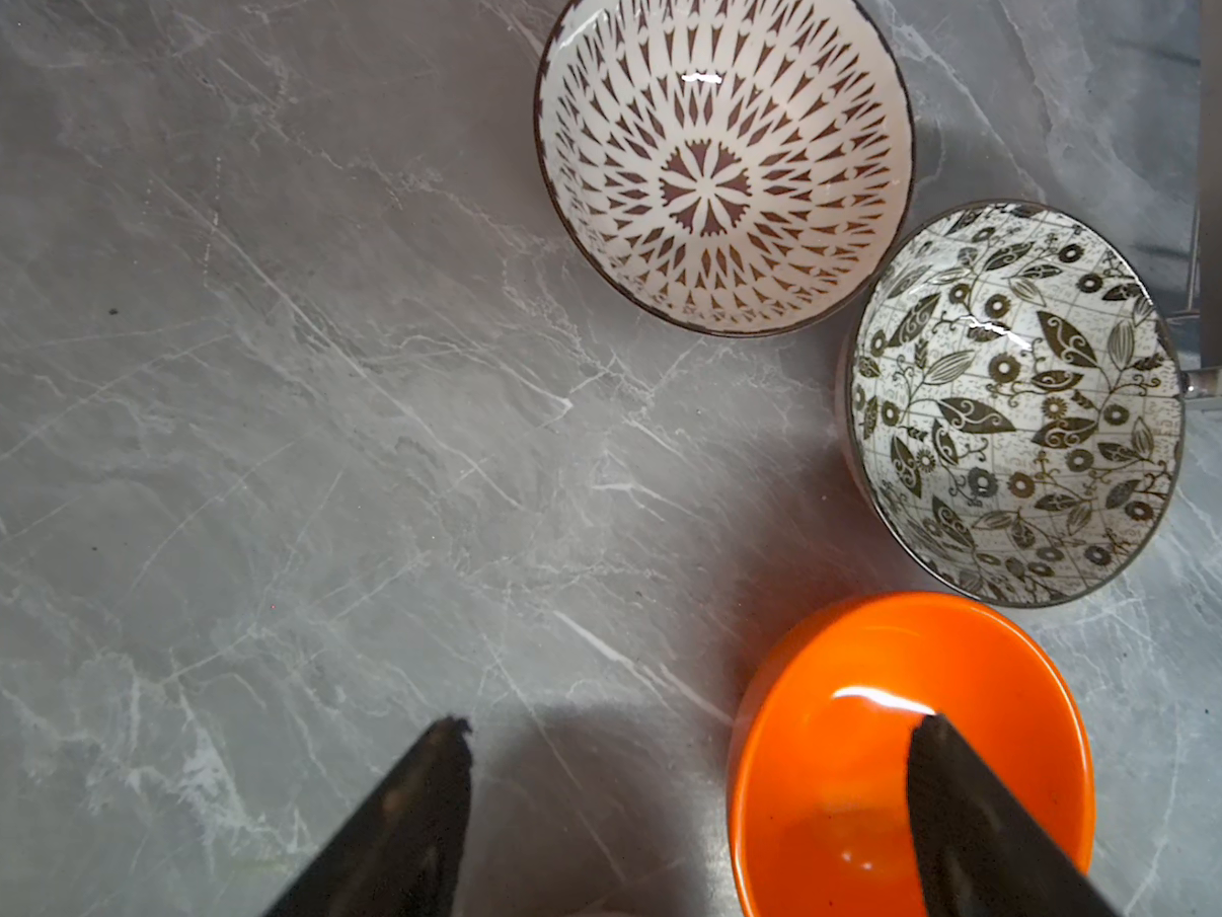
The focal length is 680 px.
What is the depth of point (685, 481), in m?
0.243
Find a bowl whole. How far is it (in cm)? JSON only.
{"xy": [718, 95], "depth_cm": 23.9}
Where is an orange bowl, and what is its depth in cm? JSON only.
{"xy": [894, 657], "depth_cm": 21.6}
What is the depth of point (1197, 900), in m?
0.269
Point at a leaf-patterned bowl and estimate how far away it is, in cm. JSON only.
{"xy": [1009, 362], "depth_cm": 25.6}
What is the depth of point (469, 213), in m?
0.236
